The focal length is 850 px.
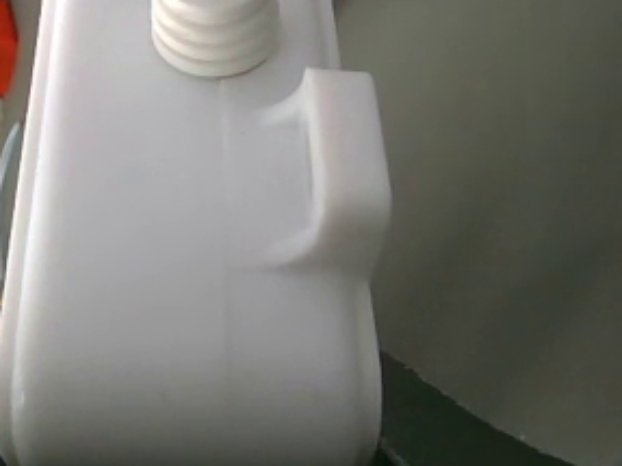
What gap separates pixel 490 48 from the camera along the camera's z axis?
0.21 meters

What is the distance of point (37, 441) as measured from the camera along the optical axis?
2.69 inches

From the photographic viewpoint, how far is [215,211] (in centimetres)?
7.7

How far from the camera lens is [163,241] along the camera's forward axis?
0.245ft

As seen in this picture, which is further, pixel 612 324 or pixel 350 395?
pixel 612 324

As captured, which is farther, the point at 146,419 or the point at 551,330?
the point at 551,330

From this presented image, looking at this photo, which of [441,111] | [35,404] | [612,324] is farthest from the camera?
[441,111]

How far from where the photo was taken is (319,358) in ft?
0.24

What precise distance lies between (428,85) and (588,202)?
0.06m

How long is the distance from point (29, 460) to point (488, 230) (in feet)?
0.53

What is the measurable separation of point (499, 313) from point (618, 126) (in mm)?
54

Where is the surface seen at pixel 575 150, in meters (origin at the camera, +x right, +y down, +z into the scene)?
(0.057, -0.018, 0.191)

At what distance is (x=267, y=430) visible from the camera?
0.07 meters

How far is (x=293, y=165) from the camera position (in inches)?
3.12

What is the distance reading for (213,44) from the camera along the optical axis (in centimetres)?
8.0

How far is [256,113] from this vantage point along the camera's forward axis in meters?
0.08

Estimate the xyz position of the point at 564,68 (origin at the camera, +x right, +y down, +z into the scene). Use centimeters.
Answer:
(5.5, -3.7, 19.2)

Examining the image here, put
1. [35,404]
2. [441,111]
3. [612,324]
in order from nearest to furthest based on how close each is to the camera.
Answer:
[35,404] → [612,324] → [441,111]

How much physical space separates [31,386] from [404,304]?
181 mm

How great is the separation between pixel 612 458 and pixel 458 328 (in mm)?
51

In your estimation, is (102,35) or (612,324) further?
(612,324)

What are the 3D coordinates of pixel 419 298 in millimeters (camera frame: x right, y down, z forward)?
(29, 17, 238)
